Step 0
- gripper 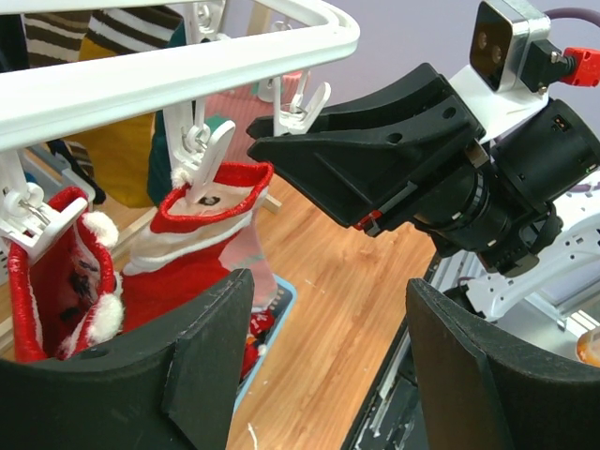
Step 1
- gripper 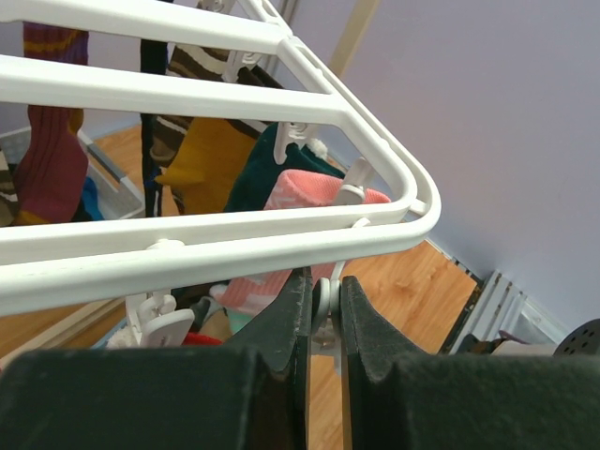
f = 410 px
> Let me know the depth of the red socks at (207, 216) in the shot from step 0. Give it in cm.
20.5 centimeters
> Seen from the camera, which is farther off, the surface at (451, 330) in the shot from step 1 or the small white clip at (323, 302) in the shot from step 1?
the surface at (451, 330) in the shot from step 1
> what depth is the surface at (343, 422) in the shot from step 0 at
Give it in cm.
57.9 centimeters
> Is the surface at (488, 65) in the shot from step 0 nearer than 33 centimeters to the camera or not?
yes
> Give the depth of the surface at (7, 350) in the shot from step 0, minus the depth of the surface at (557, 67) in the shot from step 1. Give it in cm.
-13.5 centimeters
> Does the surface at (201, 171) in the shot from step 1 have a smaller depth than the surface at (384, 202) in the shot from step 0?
no
